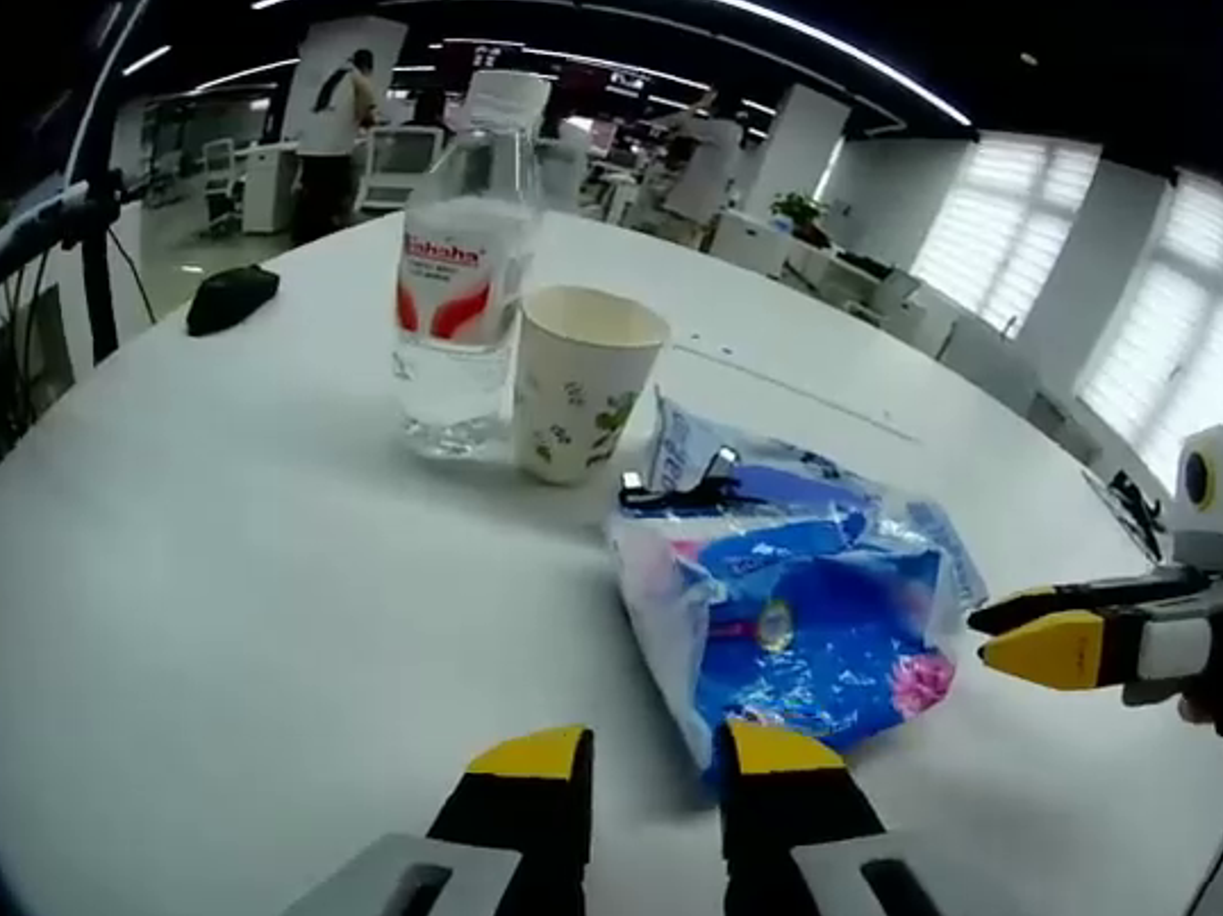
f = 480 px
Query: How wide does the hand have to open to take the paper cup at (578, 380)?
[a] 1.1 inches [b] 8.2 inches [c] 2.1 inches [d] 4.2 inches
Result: c
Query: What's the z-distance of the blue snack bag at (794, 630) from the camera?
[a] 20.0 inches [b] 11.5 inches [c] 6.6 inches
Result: c
